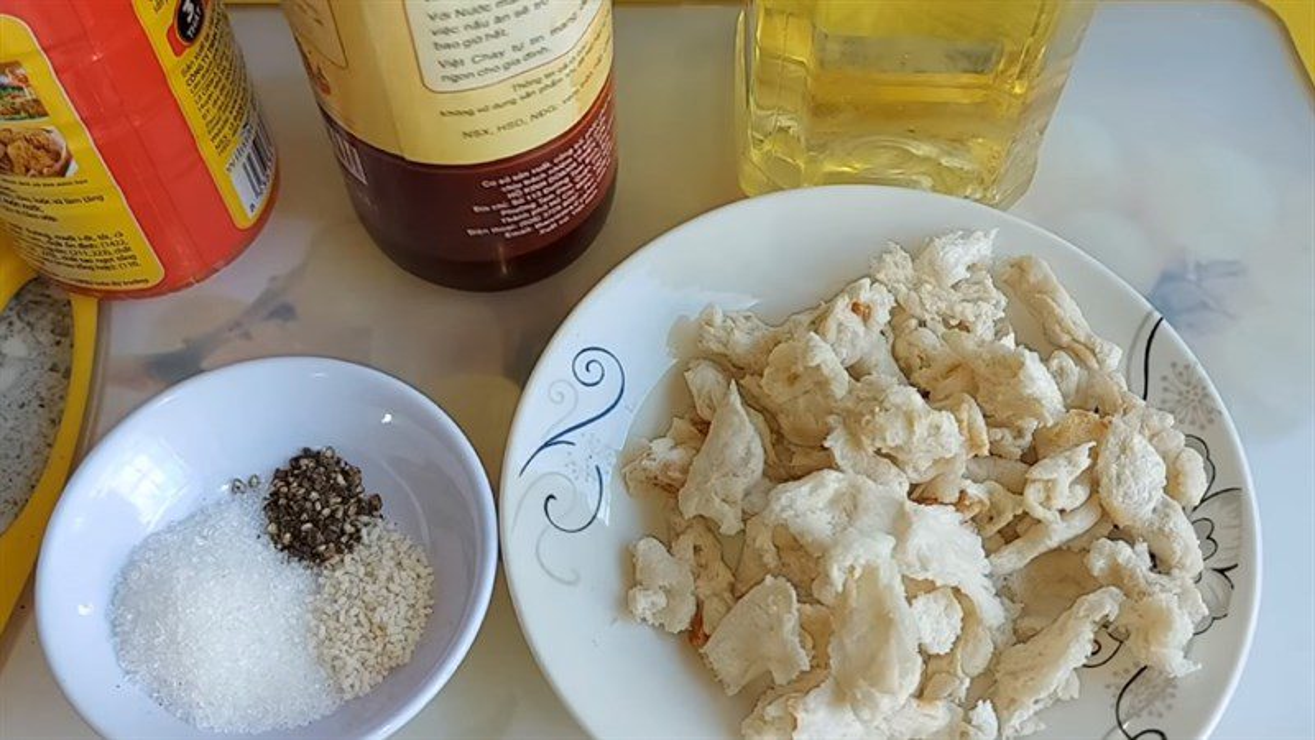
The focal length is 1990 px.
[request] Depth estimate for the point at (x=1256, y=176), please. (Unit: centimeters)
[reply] 55.7 centimeters or so.
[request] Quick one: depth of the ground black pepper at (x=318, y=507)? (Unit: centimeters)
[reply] Depth: 48.3 centimeters.
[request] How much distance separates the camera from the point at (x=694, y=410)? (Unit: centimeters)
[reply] The camera is 49.1 centimeters from the point at (x=694, y=410).
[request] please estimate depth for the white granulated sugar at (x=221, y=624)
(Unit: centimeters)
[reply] 46.6 centimeters.
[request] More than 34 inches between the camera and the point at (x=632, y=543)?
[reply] Nope.
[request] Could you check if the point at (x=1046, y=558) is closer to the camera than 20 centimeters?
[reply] Nope.
